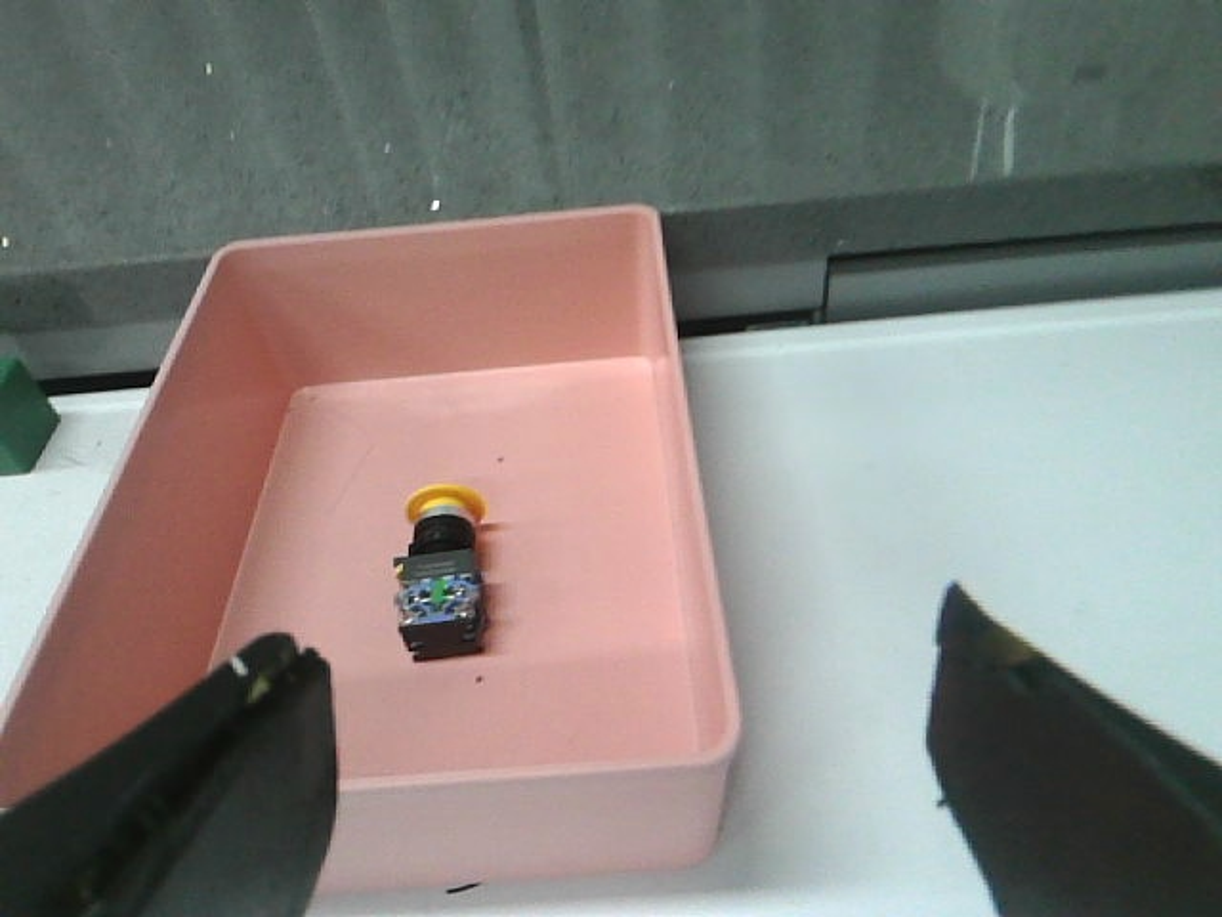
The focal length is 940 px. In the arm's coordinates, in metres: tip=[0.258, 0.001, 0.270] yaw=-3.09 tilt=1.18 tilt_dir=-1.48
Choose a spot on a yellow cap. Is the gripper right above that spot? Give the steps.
Yellow cap: pixel (440, 495)
Going straight down, the gripper lands: below the image
Error right in the image ≈ -0.109 m
Error up in the image ≈ 0.252 m
Image right, in the arm's axes = (cos(yaw), sin(yaw)) = (cos(-3.09), sin(-3.09)) = (-0.999, -0.052)
Image up, in the arm's axes = (-sin(yaw), cos(yaw)) = (0.052, -0.999)
Move = error right × image right + error up × image up = -0.109 × (-0.999, -0.052) + 0.252 × (0.052, -0.999) = (0.122, -0.246) m
New position = tip + move = (0.258, 0.001) + (0.122, -0.246) = (0.380, -0.245) m
Length of the move = √(0.122² + (-0.246)²) = 0.275 m
Lined up (within 0.02 m)? 0.275 ≥ 0.02, so no
